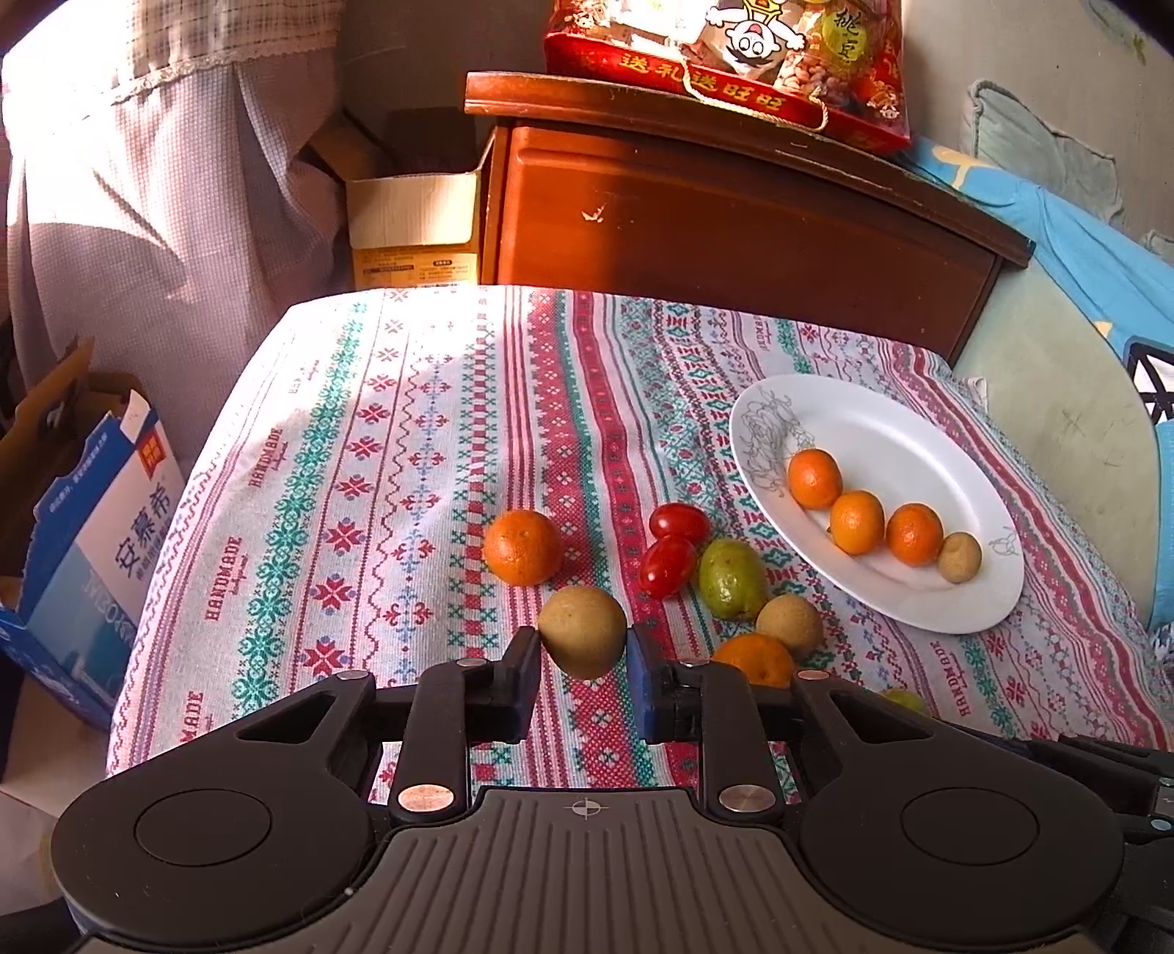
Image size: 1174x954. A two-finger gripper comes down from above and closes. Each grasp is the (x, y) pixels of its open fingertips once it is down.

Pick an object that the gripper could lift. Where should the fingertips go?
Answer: [[438, 570], [599, 545]]

